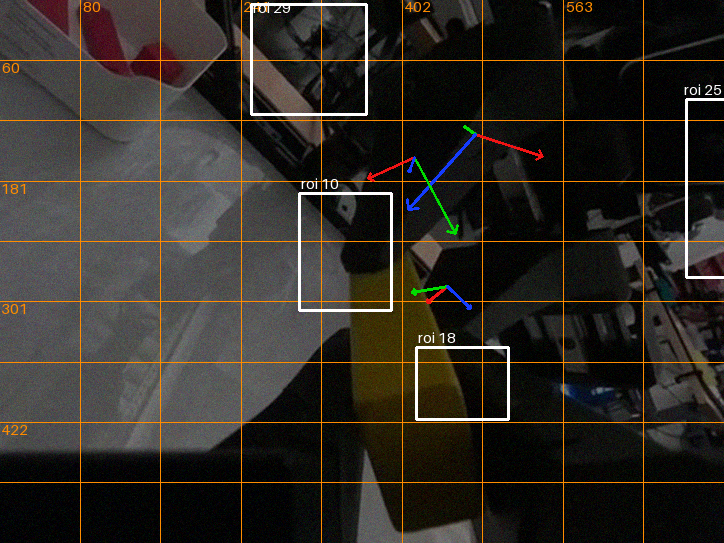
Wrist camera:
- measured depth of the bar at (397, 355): 83 mm
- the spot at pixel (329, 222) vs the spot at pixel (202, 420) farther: the spot at pixel (329, 222)
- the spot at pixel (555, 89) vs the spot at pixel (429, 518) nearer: the spot at pixel (429, 518)
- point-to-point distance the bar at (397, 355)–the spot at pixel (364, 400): 12 mm
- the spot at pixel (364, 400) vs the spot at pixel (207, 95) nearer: the spot at pixel (364, 400)
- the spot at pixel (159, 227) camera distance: 403 mm
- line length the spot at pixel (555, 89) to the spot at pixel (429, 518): 114 mm
